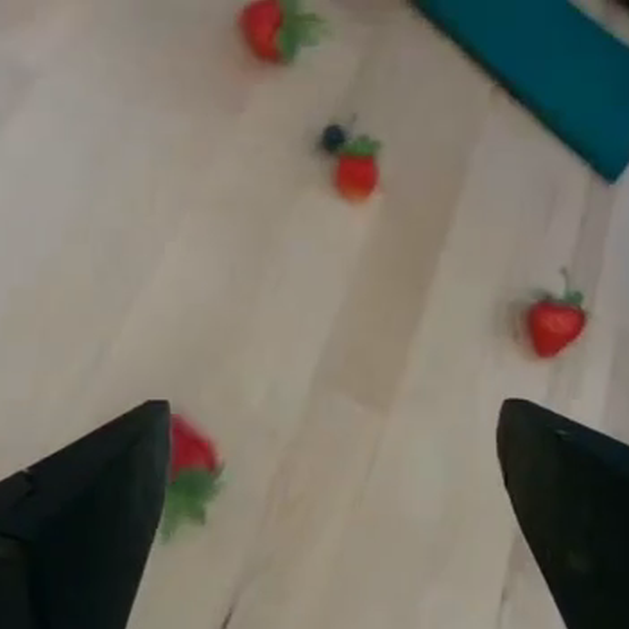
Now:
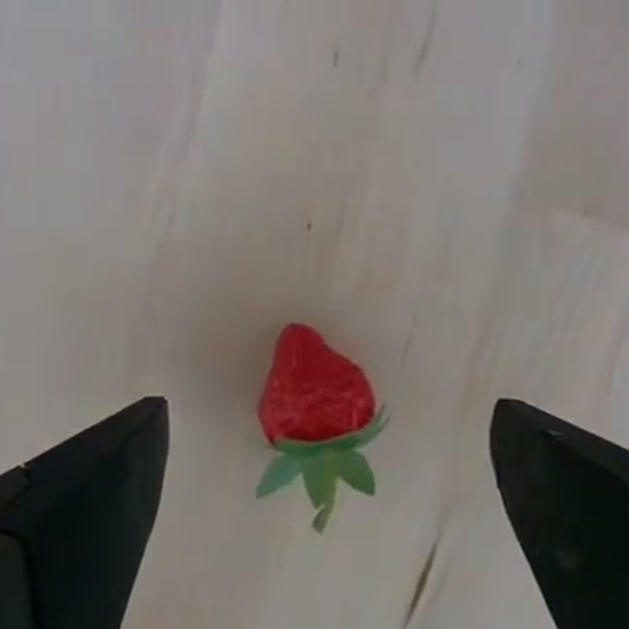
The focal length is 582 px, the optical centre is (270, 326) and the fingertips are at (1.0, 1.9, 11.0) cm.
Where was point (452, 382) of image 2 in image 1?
[260, 492]
